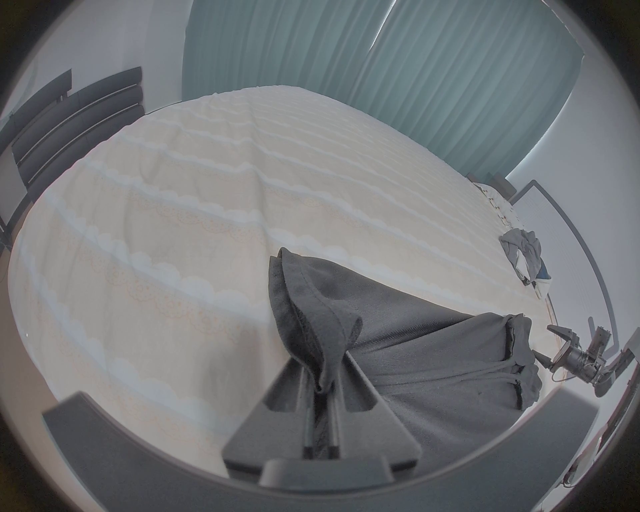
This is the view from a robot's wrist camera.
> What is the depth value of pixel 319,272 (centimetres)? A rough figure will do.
14
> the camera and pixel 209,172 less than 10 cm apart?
No
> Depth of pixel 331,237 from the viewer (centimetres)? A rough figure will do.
18
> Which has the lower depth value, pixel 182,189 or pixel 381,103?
pixel 182,189
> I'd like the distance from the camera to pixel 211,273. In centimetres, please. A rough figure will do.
12
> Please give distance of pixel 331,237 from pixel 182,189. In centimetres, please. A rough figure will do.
17
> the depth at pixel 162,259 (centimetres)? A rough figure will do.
11
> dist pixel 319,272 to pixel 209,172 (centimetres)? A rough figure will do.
18
